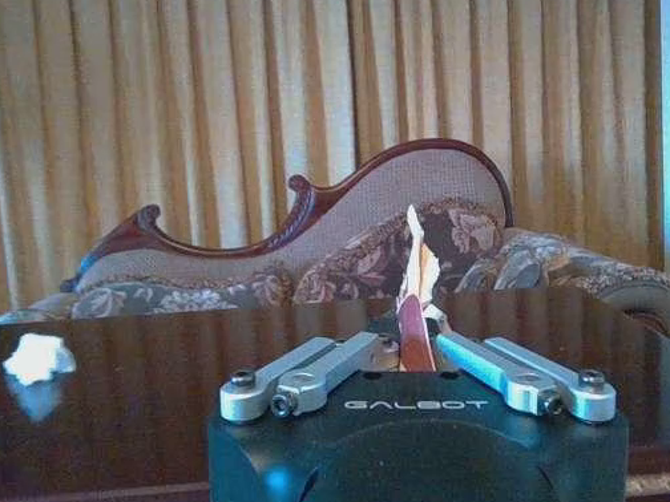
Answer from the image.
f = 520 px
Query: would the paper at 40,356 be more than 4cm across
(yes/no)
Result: Yes.
